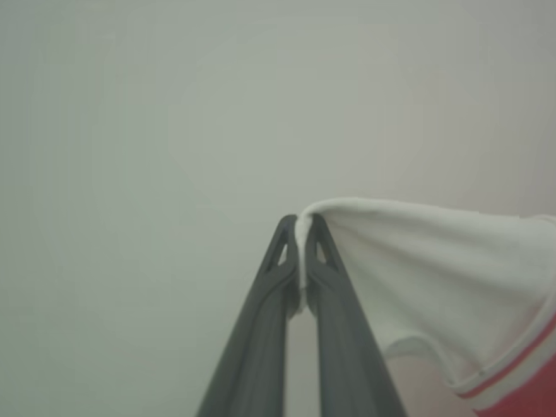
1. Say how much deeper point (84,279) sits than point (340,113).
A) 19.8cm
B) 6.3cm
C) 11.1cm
B
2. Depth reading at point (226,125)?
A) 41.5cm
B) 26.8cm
B
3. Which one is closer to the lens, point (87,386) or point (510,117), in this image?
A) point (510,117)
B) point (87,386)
A
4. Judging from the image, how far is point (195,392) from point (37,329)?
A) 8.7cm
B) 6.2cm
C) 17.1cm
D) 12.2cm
C
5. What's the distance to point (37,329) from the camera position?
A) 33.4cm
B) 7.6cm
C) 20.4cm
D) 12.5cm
A
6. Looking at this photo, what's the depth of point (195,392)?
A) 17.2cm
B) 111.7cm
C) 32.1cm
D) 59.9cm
C
